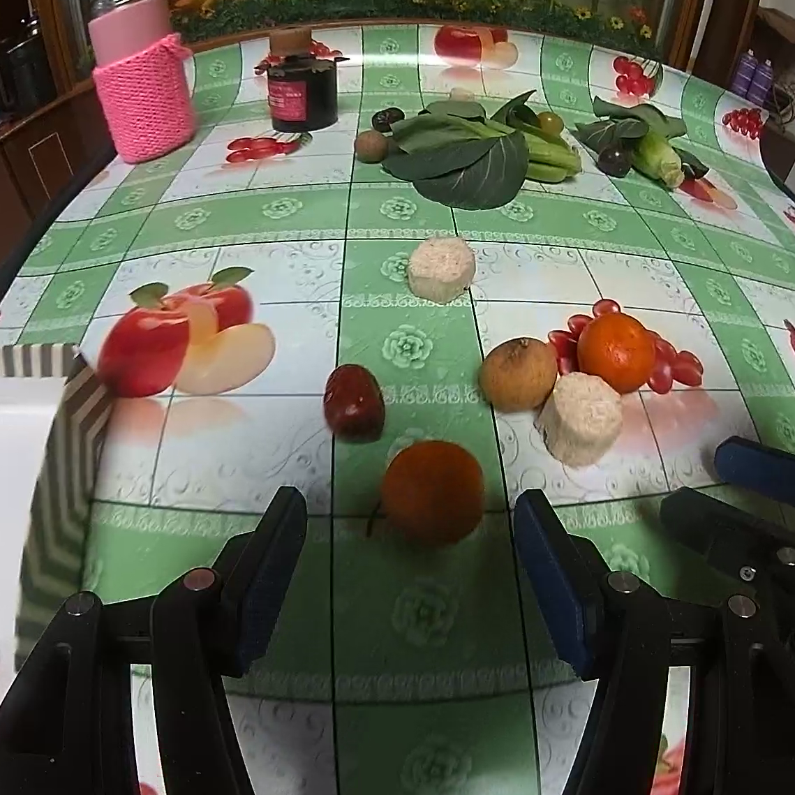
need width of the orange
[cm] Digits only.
3.0
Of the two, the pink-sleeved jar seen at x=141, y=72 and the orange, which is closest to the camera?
orange
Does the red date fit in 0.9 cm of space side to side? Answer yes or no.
No
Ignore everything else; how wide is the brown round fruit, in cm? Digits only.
2.8
